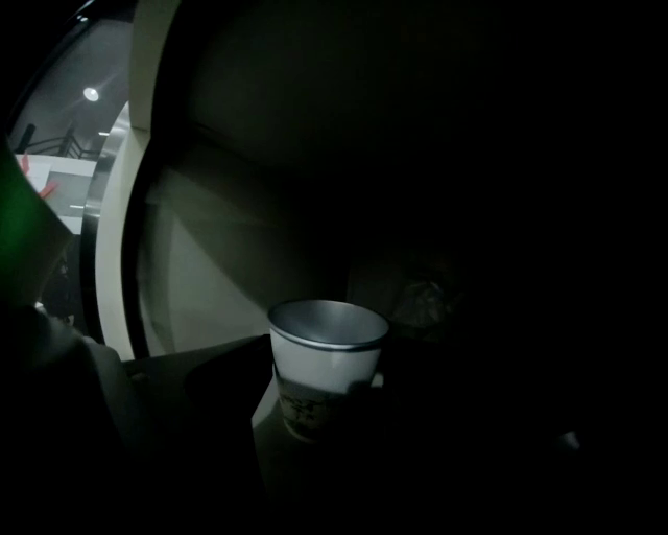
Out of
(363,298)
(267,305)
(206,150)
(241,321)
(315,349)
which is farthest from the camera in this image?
(363,298)

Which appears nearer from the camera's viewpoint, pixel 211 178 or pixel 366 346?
pixel 366 346

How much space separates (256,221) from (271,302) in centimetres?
10.9

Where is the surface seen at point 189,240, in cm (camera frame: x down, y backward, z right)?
(-2.2, -12.0, -13.8)

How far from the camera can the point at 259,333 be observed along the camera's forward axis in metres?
0.191

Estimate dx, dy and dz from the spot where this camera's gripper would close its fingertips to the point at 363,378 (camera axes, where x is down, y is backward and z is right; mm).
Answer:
(3, 40, 22)

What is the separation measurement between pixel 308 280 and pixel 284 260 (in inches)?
2.37

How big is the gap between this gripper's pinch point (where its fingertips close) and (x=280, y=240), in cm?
14.7

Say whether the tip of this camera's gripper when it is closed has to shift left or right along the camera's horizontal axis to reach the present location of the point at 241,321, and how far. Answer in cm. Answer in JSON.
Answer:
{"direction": "left", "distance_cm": 10.4}

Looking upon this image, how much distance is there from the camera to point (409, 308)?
0.274 m

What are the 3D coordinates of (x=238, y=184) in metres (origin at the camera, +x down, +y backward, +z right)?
(-0.089, -0.152, -0.107)

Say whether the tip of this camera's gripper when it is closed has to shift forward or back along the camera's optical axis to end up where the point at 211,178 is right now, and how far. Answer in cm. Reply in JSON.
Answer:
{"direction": "forward", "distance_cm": 2.0}

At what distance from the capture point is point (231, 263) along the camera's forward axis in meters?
0.158

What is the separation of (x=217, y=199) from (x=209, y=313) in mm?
122

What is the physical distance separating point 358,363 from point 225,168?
0.208 meters

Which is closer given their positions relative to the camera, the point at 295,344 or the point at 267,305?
the point at 295,344

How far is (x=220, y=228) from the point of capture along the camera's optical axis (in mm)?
144

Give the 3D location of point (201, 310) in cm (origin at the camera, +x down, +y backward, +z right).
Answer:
(4.9, -13.2, -13.5)

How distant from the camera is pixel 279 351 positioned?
0.232ft

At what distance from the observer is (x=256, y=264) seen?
0.183 metres

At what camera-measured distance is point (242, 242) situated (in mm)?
167

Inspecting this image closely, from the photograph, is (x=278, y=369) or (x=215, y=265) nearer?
(x=278, y=369)

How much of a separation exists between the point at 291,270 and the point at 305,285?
4.0cm

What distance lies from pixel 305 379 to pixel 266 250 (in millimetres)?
164

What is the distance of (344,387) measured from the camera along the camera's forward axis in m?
0.063

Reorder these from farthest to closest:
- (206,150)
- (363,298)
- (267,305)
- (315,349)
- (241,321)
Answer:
1. (363,298)
2. (267,305)
3. (241,321)
4. (206,150)
5. (315,349)

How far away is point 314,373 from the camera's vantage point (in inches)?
2.43
